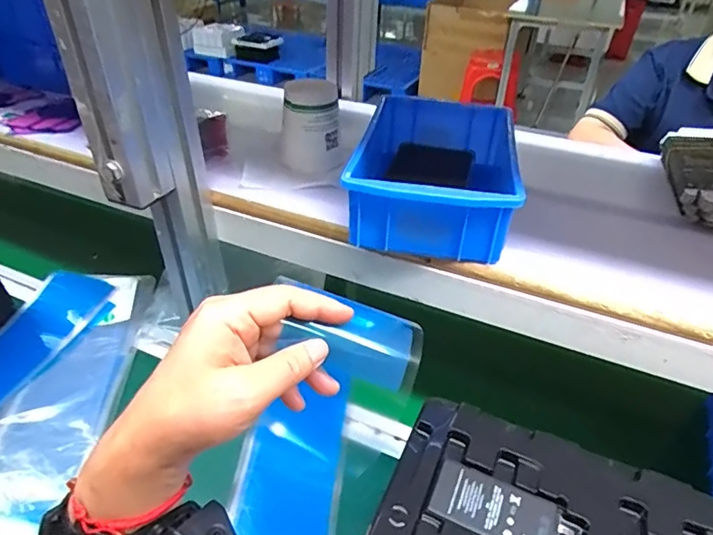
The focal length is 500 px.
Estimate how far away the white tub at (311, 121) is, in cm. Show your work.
Endpoints: (305, 78), (311, 175)
Real span ≈ 10.0 cm
Span in the image = √((311 - 305)² + (175 - 78)²) = 97 px
Depth = focal length × real span / span in the image = 500 × 10.0 / 97 = 51.5 cm
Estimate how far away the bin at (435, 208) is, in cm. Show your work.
Endpoints: (340, 184), (523, 185)
Real span ≈ 16.5 cm
Span in the image = √((523 - 340)² + (185 - 184)²) = 183 px
Depth = focal length × real span / span in the image = 500 × 16.5 / 183 = 45.1 cm
